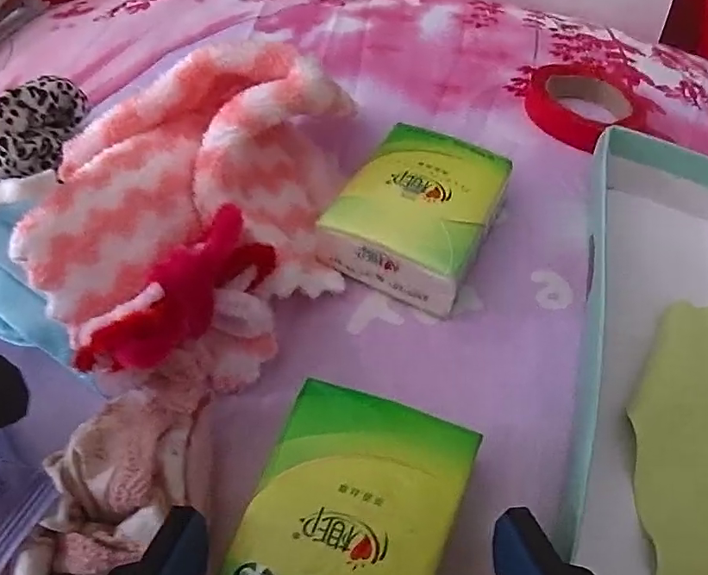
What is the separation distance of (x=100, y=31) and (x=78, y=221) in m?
0.252

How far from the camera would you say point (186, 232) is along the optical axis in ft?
0.492

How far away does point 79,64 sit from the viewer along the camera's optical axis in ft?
0.913

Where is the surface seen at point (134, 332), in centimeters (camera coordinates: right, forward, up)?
(-5.0, 11.4, -0.9)

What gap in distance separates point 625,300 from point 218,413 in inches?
5.47

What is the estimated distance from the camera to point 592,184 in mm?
187

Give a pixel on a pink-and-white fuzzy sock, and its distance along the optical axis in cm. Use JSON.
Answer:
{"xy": [172, 190], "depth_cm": 15.2}

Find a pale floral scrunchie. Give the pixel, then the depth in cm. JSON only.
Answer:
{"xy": [116, 490], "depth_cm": 11.4}

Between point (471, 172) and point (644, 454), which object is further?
point (471, 172)

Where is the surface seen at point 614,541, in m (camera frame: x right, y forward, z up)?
(0.073, 0.121, -0.067)

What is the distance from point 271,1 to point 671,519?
0.337 meters

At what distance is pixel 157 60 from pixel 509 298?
230 millimetres

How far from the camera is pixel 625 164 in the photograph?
0.188m

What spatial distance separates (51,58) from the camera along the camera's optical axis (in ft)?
0.955

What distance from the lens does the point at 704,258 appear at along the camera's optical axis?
17.8cm

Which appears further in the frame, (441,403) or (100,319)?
(441,403)

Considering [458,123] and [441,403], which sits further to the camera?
[458,123]

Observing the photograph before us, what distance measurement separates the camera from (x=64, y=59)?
286mm

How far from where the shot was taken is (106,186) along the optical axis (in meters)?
0.142
